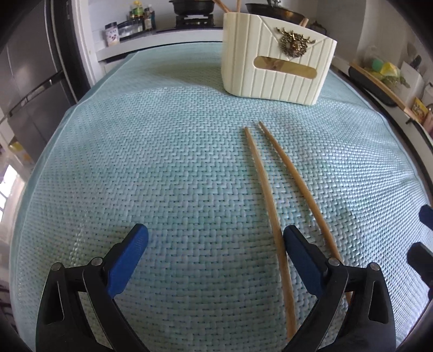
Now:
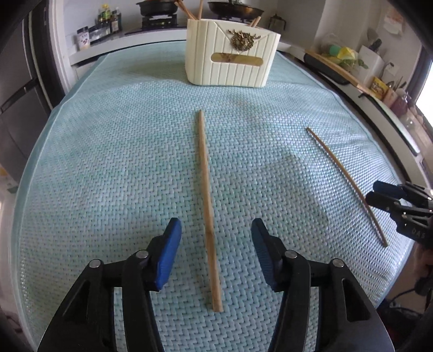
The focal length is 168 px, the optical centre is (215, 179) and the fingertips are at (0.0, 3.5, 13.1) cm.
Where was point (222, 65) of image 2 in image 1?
[267, 73]
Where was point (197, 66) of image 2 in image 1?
[236, 71]
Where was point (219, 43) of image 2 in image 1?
[265, 44]
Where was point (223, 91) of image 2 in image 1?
[267, 107]
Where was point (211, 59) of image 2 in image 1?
[254, 65]
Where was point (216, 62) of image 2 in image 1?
[259, 68]
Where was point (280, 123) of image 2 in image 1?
[336, 161]
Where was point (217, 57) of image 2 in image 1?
[260, 62]
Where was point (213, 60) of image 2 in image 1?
[256, 66]
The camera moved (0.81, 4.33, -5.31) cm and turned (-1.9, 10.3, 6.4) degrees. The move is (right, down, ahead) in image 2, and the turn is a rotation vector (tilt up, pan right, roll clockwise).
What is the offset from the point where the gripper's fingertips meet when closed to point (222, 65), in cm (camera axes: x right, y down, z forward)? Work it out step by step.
Same point in image 1: (267, 73)
Lens distortion: too large to triangulate
Estimated depth ≈ 24.1 cm
Right of the camera ≈ 1.2 cm
Down from the camera ≈ -19.6 cm
Offset = (right, down, depth) - fingertips = (1.2, -19.6, 24.1) - (0.0, 3.5, 13.1) = (1.2, -23.1, 11.0) cm
Is that point where the fingertips would close? no
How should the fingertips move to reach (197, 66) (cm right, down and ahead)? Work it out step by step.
Same point in image 1: (236, 71)
Lens distortion: too large to triangulate
Estimated depth ≈ 23.8 cm
Right of the camera ≈ -2.9 cm
Down from the camera ≈ -19.3 cm
Offset = (right, down, depth) - fingertips = (-2.9, -19.3, 23.8) - (0.0, 3.5, 13.1) = (-2.9, -22.8, 10.7) cm
Is that point where the fingertips would close? no
